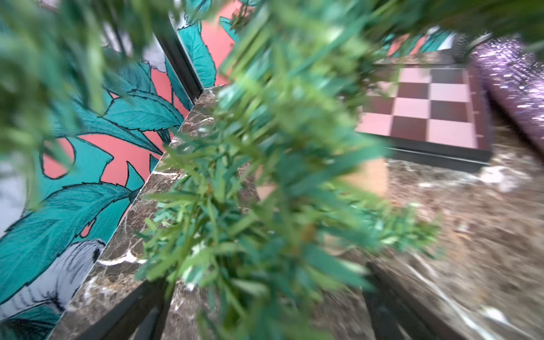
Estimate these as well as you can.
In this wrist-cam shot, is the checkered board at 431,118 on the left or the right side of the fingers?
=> right
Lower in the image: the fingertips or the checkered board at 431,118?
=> the fingertips
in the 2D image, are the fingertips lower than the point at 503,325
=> no
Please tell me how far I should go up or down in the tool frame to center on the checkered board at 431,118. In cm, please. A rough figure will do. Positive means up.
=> 4
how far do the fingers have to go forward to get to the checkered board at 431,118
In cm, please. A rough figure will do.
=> 13
